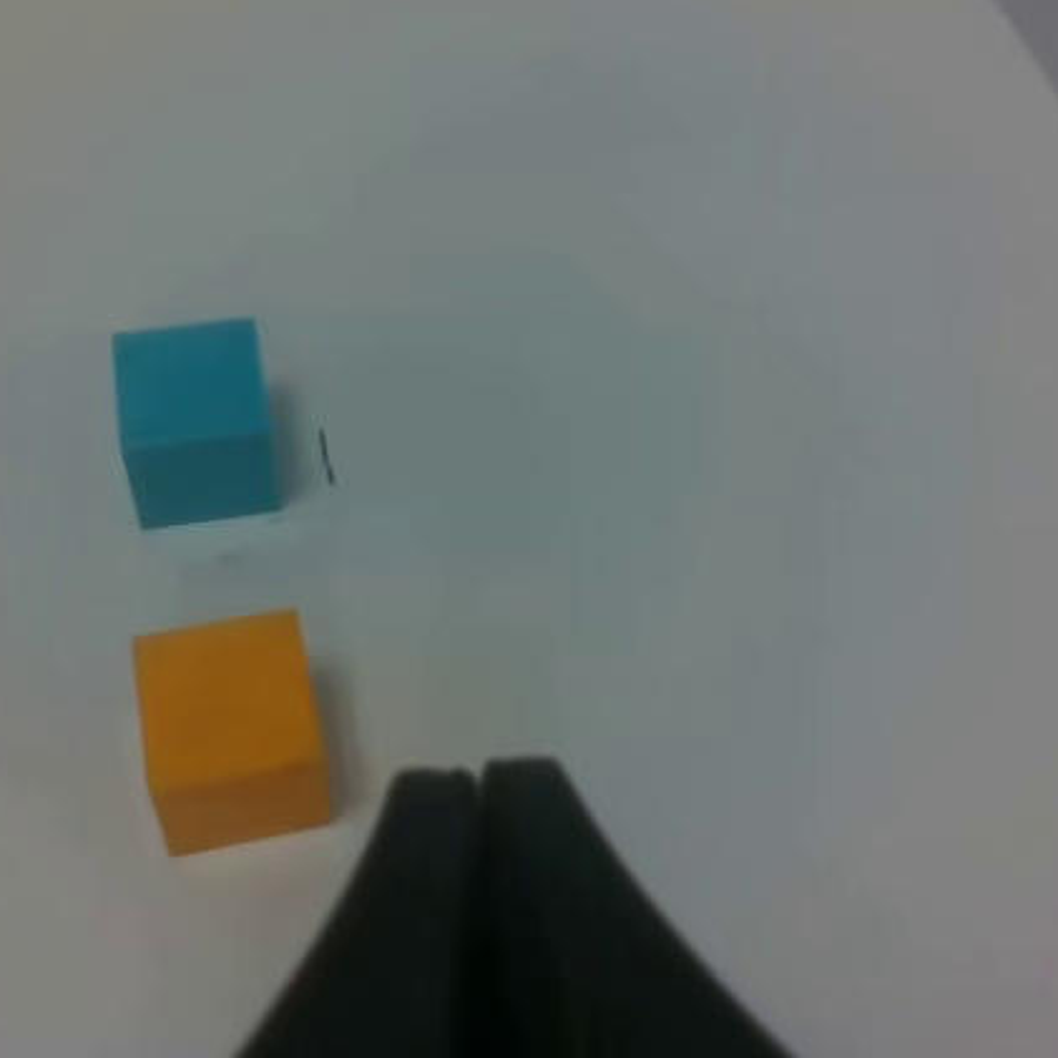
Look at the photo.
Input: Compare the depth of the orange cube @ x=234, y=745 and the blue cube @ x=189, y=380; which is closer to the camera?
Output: The orange cube
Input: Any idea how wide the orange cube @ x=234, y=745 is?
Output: About 4 centimeters
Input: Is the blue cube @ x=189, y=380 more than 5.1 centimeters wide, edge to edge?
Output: Nope
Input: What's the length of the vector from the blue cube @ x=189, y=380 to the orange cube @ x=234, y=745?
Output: About 11 centimeters
